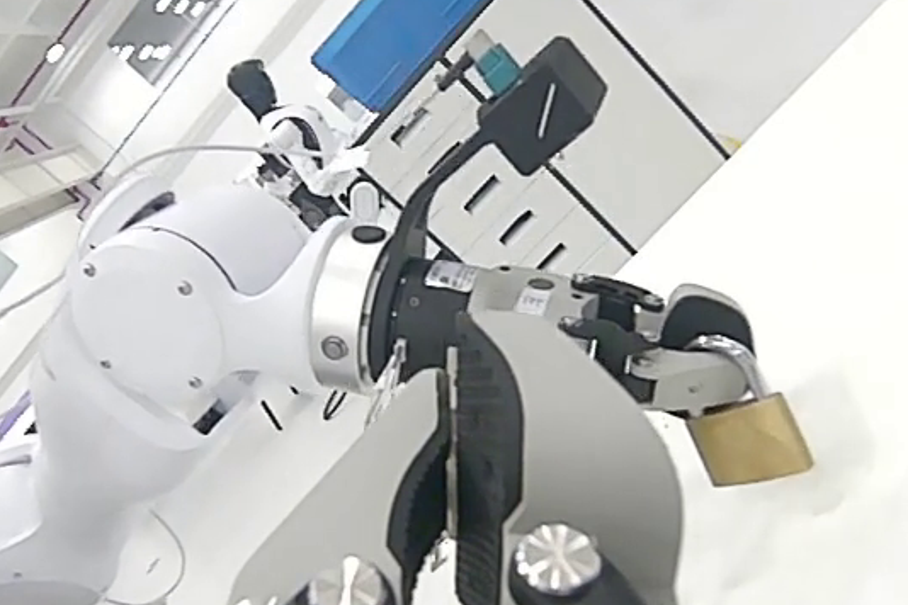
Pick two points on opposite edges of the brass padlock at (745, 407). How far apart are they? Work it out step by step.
Physical size ≈ 3.7 cm
Endpoints: (691, 429), (780, 393)
Size in the image = √((780 − 691)² + (429 − 393)²) = 96 px
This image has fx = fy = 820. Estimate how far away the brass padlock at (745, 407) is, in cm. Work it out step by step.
Distance from the camera = focal length × physical size ÷ size in the image = 820 × 3.7 ÷ 96 = 31.6 cm
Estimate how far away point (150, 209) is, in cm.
37.1
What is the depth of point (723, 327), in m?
0.343
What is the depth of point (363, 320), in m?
0.340
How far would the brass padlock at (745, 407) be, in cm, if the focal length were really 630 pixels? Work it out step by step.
Distance from the camera = focal length × physical size ÷ size in the image = 630 × 3.7 ÷ 96 = 24.3 cm
